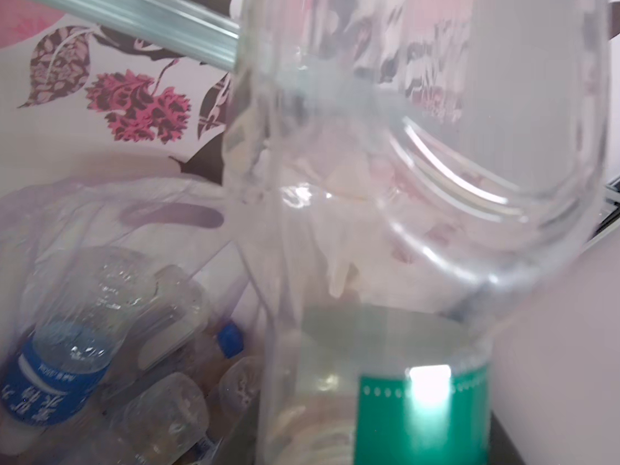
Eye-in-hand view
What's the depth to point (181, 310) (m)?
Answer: 0.419 metres.
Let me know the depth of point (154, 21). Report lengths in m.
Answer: 0.270 metres.
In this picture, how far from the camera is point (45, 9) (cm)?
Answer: The depth is 29.3 centimetres.
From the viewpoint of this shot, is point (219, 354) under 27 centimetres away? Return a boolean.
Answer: False
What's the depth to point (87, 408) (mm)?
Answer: Estimated at 372 millimetres.
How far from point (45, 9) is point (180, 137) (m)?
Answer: About 0.140 metres apart.
